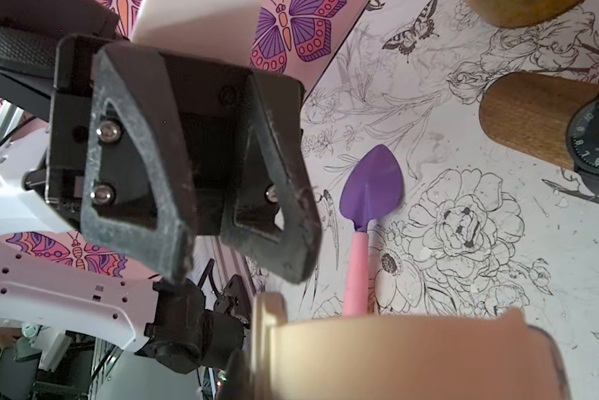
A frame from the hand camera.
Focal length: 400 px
Hooking the stand @ (x=528, y=131) and towing it leftward across the picture would take it which way, away from the centre or toward the centre?
A. away from the centre B. toward the centre

B

Within the frame, could more equal-width items be lined up side by side to the left of the cream-strapped watch @ (x=404, y=368) than to its right?
A. yes B. no

A

